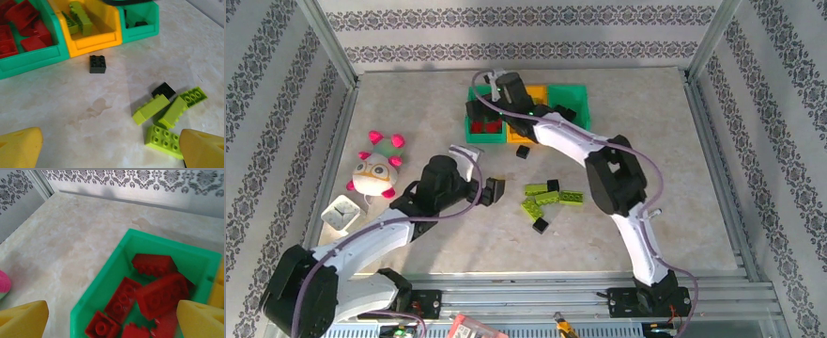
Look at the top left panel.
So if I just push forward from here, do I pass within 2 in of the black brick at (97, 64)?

Yes.

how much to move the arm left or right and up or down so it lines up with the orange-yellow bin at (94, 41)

1.3 in left; 1.2 in up.

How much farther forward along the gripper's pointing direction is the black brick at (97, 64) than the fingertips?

Around 7.6 in.

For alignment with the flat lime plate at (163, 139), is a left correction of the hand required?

No.

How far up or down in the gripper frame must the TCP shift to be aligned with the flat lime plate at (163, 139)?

4.0 in down.

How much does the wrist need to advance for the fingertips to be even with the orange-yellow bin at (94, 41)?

Around 8.4 in.

